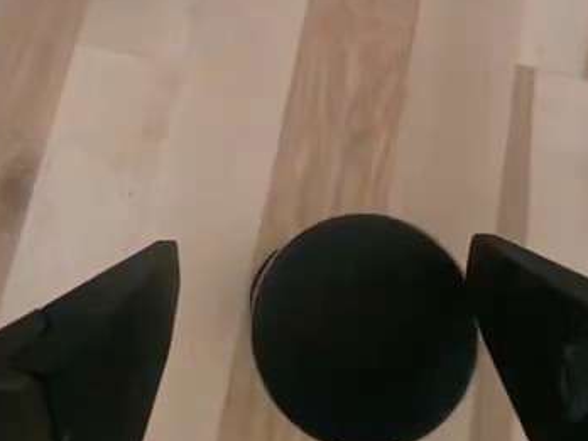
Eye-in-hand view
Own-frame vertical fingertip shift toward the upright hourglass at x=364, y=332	Down.
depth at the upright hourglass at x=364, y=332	11 centimetres.
